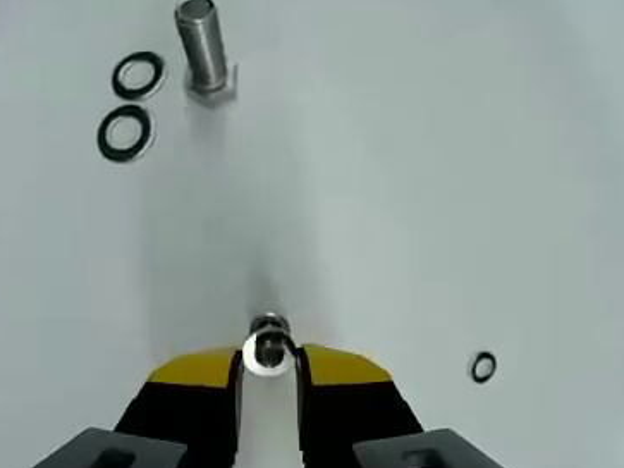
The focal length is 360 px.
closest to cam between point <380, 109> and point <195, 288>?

Point <195, 288>

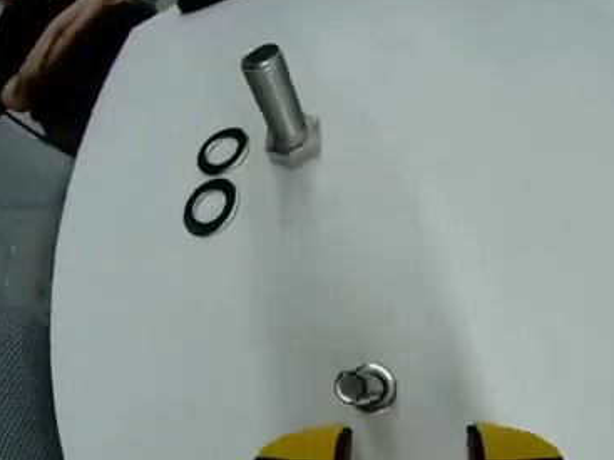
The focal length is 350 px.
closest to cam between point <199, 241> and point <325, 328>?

Point <325, 328>

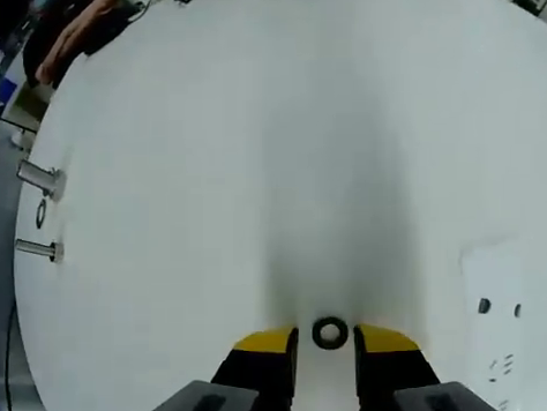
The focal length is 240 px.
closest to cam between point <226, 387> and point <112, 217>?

Point <226, 387>

